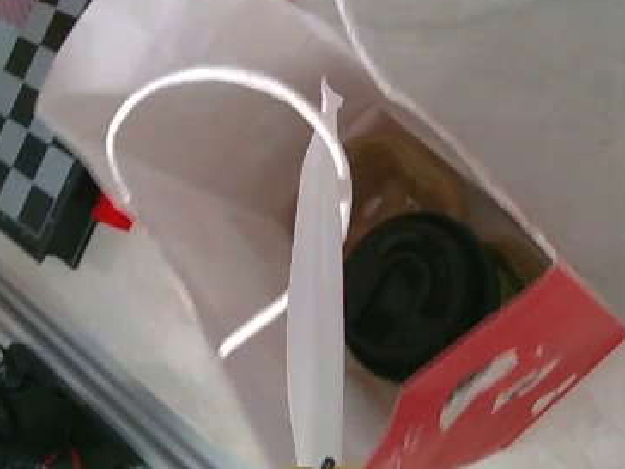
The point at (x=97, y=237) is how far from the camera in mm?
Answer: About 639 mm.
The point at (x=72, y=103) is how far from the camera in mm?
Answer: About 295 mm.
The point at (x=236, y=416) is how far from the camera in mm?
Answer: About 526 mm.
The point at (x=363, y=334) is how far from the camera in mm?
Answer: About 341 mm.
The point at (x=62, y=275) is how far from the camera in mm?
Answer: About 655 mm.
The point at (x=536, y=423) is how far from the camera in mm?
Answer: About 416 mm.
Between the point at (x=62, y=275) and the point at (x=536, y=423), what's the distance in mm?
Answer: roughly 458 mm
How far back from the lens is the point at (x=569, y=291) in mm?
Answer: Estimated at 220 mm.
